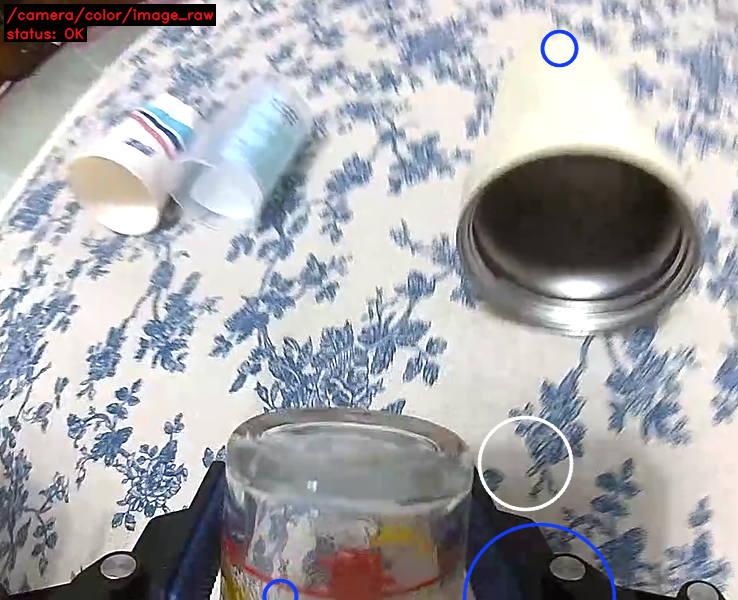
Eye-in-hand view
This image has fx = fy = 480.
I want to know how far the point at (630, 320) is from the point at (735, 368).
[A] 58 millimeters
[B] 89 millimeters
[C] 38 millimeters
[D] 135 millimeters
A
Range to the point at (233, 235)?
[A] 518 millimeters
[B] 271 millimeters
B
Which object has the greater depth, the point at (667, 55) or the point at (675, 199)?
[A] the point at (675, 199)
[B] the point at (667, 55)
B
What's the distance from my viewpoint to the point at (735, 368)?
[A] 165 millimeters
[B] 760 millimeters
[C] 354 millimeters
A
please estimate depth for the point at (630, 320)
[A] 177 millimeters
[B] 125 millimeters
A
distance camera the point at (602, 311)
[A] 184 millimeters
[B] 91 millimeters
A
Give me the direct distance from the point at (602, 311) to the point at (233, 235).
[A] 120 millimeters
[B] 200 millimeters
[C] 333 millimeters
B
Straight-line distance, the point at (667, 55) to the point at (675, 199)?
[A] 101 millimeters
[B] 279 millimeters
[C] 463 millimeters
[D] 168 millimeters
B
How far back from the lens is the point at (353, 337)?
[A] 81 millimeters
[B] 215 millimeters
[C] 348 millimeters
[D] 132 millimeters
B
